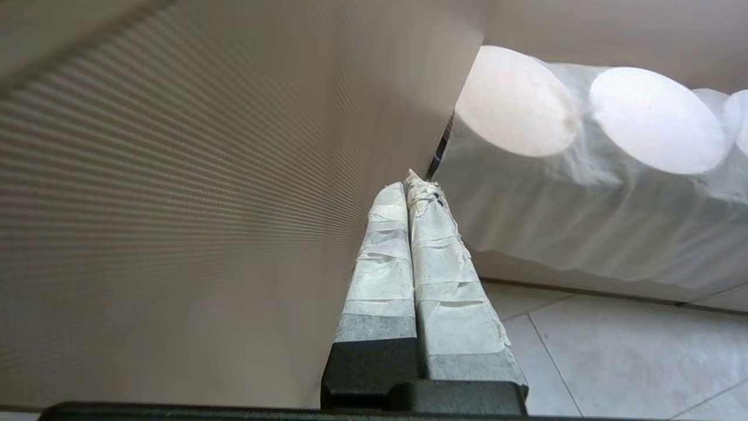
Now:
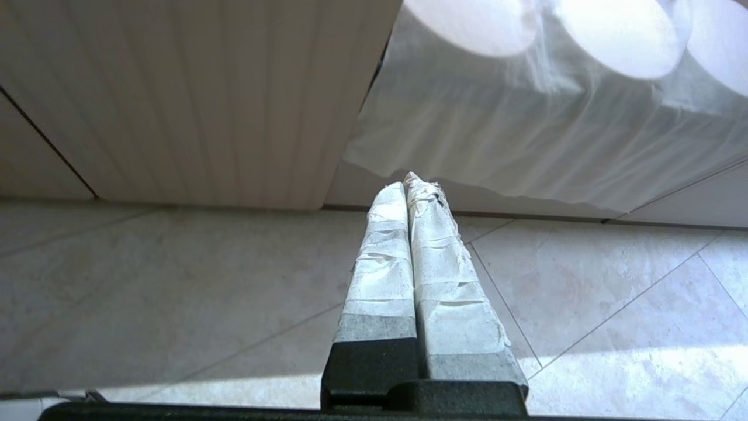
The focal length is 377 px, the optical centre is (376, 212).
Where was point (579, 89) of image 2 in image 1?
[619, 181]
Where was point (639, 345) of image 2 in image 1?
out of view
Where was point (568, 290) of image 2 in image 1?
[634, 373]
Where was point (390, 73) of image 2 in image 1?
[446, 168]
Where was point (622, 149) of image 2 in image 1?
[674, 235]
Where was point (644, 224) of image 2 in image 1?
[729, 311]
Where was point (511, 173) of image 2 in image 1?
[562, 250]
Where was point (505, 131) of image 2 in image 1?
[550, 214]
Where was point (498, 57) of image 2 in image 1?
[538, 156]
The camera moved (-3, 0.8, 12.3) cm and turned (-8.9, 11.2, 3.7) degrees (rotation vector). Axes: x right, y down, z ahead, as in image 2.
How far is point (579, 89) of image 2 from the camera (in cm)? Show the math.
In image 1: (619, 181)
Lens distortion: small
Without the rotation = (619, 181) rotated by (8.9, -11.2, -3.7) degrees = (526, 114)
Parallax in x = 526 − 579 = -53 px
Pixels from centre = 526 − 376 = 150 px
Depth = (focal length × move right − pixels from centre × move ahead) / parallax = (377 × (-3) − 150 × 12.3) / (-53) = (-1131 − 1845) / (-53) = -2976 / (-53) = 56.2 cm
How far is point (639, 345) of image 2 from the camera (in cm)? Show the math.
In image 1: out of view, so can't triangulate
Depth by eye ≈ 97.6 cm
